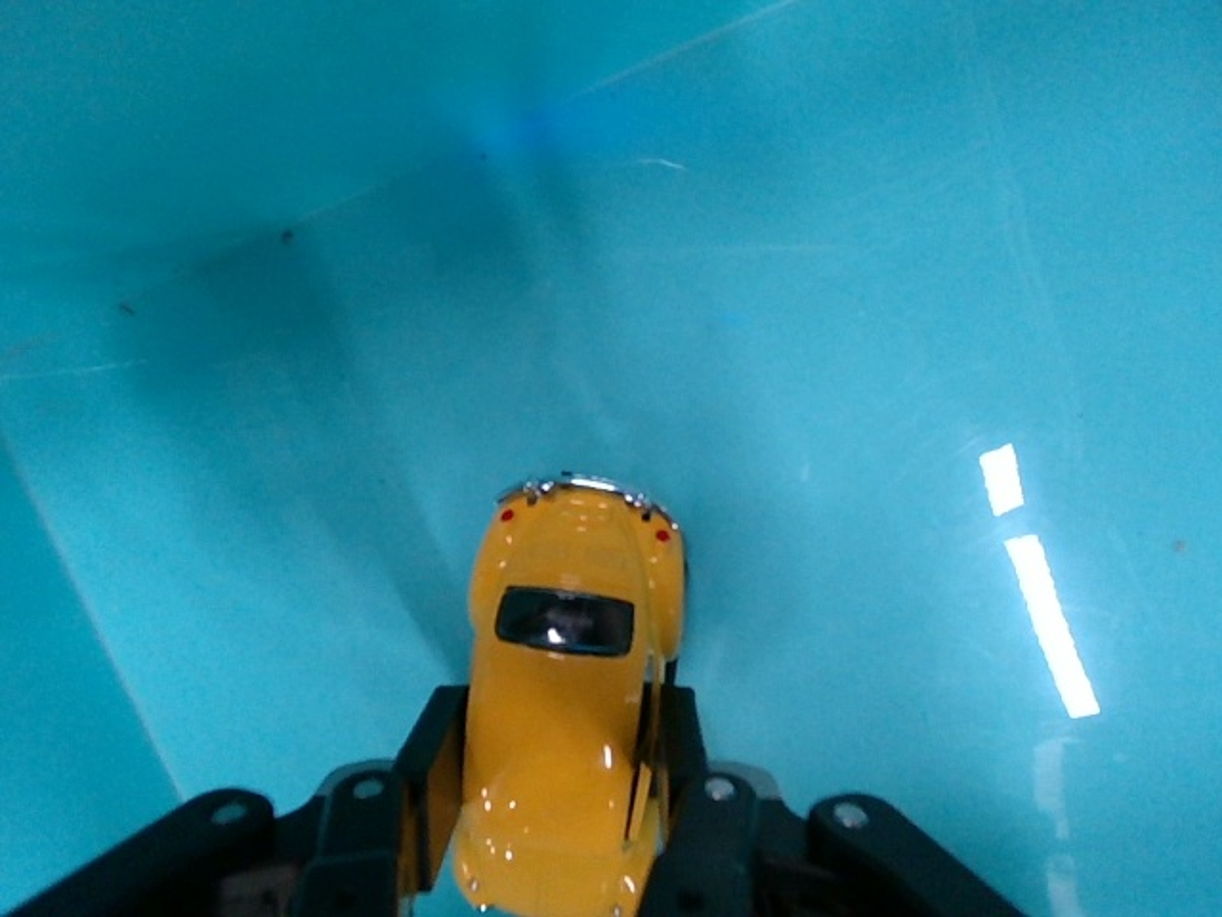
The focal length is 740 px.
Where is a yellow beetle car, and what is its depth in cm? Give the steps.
Location: (579, 564)
Edge pixels: (470, 690), (654, 701)
Size in pixels = sqrt((654 - 470)^2 + (701 - 690)^2) = 184 px
Real size ≈ 3.7 cm
Distance from the camera = focal length * real size / size in pixels = 740 * 3.7 / 184 = 14.9 cm
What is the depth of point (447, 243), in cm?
16.2
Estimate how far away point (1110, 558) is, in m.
0.15
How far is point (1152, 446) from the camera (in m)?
0.15
